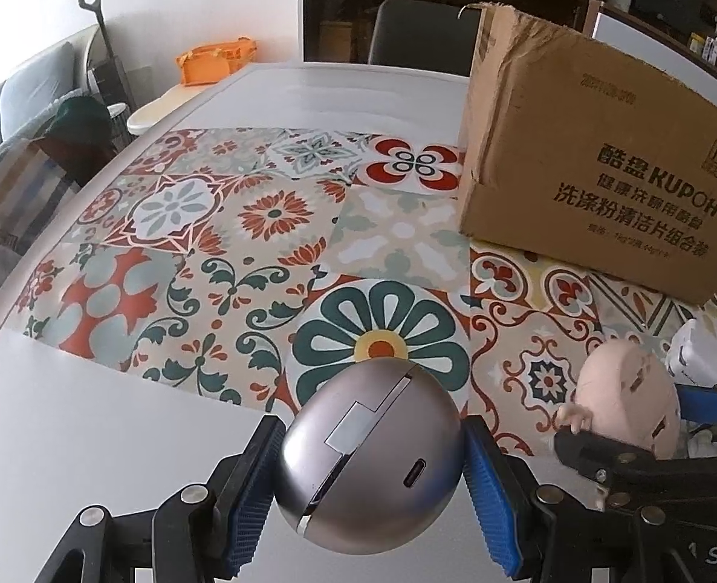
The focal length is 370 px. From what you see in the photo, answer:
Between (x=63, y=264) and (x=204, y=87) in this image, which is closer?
(x=63, y=264)

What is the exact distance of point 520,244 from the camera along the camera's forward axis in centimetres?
23.2

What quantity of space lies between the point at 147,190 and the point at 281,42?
1375 mm

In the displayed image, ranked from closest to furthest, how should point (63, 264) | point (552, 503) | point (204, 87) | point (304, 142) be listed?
point (552, 503) → point (63, 264) → point (304, 142) → point (204, 87)

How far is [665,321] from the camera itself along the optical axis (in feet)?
0.678

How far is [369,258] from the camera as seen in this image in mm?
230

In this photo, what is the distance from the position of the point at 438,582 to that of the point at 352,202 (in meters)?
0.242

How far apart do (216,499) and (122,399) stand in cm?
12.8

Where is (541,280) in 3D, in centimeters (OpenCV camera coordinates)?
(12.1, -0.9, 22.5)

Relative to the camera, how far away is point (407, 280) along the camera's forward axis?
218 millimetres

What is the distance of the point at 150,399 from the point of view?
162mm

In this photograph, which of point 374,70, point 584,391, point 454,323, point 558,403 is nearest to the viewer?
point 584,391

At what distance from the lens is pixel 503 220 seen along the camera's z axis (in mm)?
223

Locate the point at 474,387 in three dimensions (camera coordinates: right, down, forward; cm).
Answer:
(5.8, 4.7, 17.3)

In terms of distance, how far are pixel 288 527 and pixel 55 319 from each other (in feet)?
0.681

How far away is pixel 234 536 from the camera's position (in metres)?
0.064

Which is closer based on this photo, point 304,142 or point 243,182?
point 243,182

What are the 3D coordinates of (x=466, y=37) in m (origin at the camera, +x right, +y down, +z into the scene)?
(0.246, -0.616, 0.711)

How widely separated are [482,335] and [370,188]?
14.8cm

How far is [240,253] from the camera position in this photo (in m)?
0.231

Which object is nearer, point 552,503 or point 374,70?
point 552,503

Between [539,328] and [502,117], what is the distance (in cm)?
12.2

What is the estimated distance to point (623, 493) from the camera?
81 mm
